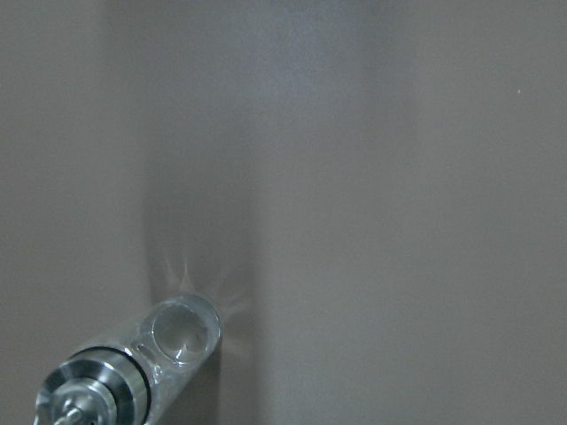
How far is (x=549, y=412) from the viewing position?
1.133 ft

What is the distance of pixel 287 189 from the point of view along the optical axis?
0.360 m

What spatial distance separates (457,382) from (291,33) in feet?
1.099

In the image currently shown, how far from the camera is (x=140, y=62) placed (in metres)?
0.368

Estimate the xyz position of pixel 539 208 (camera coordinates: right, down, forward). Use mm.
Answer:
(217, -2, 348)

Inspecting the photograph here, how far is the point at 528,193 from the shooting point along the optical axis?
0.349 meters

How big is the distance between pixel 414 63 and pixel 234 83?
15.8cm

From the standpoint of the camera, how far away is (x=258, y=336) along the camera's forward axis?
35.9cm

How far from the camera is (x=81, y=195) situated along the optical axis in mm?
370

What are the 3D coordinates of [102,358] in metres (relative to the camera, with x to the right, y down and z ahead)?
(-0.092, 0.074, 0.206)

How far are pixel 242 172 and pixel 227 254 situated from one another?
0.074 metres

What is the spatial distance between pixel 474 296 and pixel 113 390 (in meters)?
0.288

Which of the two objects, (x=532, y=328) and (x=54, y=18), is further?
(x=54, y=18)

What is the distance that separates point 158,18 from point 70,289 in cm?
25.8

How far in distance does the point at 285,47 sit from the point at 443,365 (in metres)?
0.308

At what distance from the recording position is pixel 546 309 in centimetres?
34.7

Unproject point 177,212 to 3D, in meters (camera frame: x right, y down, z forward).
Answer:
(-0.095, 0.002, 0.365)

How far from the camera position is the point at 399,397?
352 millimetres

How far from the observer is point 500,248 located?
34.9 cm
